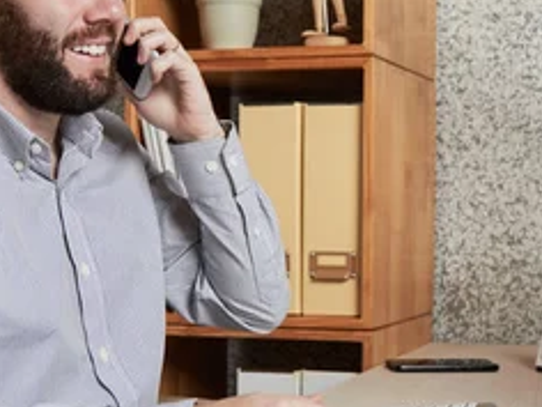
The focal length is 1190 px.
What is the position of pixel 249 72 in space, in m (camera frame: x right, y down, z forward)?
(-0.03, -0.19, 1.79)

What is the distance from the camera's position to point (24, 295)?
1.26 meters

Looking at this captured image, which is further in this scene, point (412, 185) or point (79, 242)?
point (412, 185)

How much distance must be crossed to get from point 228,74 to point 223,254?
0.37 meters

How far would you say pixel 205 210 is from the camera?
1.53 m

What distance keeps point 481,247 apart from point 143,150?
62 cm

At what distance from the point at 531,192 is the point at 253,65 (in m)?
0.49

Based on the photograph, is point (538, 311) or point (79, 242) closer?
point (79, 242)

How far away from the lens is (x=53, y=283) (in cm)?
131

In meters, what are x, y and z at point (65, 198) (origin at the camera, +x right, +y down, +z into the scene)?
(-0.23, 0.00, 1.37)

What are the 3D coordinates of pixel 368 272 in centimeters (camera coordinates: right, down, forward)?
(14, 10, 169)

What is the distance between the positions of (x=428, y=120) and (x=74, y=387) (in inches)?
32.6

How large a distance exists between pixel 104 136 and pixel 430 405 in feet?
1.82

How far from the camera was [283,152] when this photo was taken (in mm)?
1770

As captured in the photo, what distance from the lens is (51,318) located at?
129 centimetres

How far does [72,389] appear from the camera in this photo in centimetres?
132

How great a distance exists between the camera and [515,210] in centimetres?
189

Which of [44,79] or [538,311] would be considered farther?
[538,311]

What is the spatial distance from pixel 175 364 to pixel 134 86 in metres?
0.56

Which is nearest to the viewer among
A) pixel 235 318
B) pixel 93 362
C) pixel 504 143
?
pixel 93 362

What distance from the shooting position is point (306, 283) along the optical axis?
5.73 feet

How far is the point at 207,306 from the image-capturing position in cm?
161

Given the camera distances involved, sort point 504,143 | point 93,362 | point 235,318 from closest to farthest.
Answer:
point 93,362, point 235,318, point 504,143
